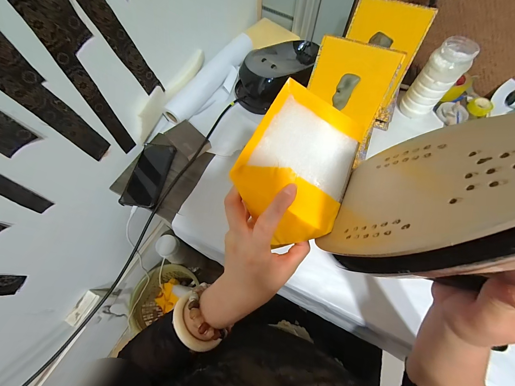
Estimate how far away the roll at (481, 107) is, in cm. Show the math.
Edges: (466, 107), (493, 107)
Actual size ≈ 7.3 cm
Size in pixels = 493 - 466 = 27 px
Focal length ≈ 220 px
Depth = focal length * actual size / size in pixels = 220 * 7.3 / 27 = 59.5 cm
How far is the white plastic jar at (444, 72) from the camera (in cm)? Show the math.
Edges: (470, 39), (403, 114)
Actual size ≈ 24.2 cm
Size in pixels = sqrt((470 - 403)^2 + (114 - 39)^2) = 101 px
Depth = focal length * actual size / size in pixels = 220 * 24.2 / 101 = 52.7 cm
